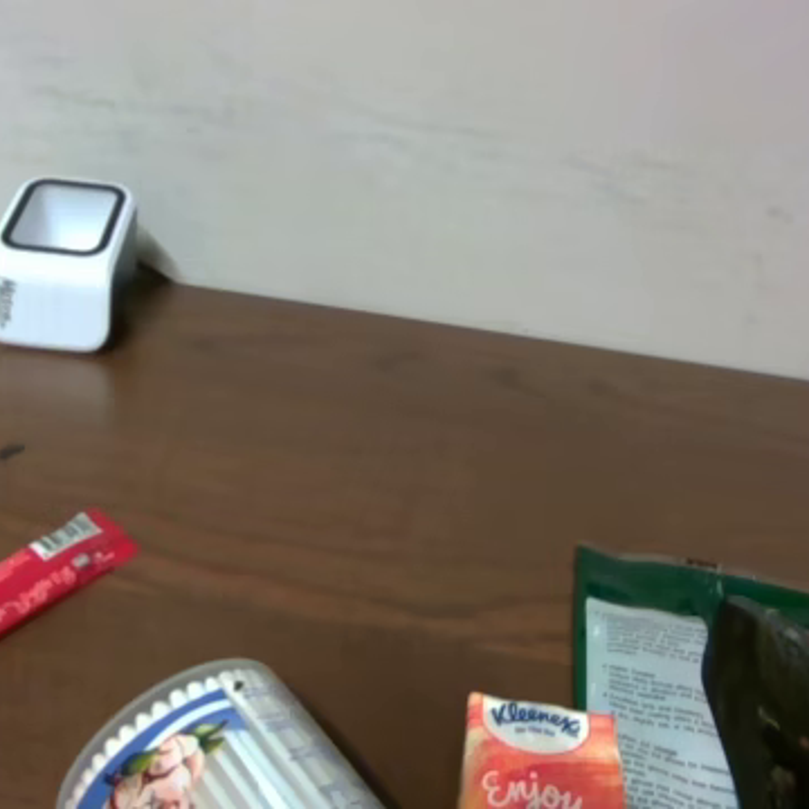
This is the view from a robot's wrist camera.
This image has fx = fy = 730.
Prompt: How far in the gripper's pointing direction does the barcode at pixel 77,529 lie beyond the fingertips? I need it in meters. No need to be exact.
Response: 0.21 meters.

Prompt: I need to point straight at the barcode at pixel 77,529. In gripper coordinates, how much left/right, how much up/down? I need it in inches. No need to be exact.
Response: 5 inches left; 5 inches down.

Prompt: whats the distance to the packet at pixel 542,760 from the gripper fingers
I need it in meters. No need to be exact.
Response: 0.18 meters.

